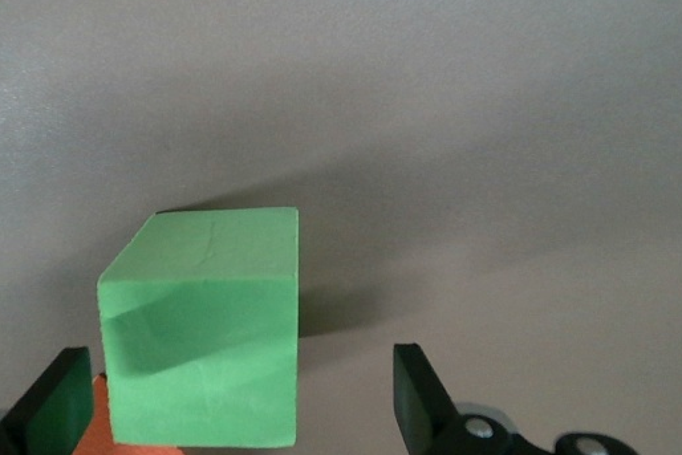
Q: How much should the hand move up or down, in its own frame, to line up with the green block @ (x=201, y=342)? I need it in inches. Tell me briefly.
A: 0.5 inches up.
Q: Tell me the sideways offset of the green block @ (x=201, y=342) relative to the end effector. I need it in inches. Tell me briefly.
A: For the green block @ (x=201, y=342): 0.4 inches left.
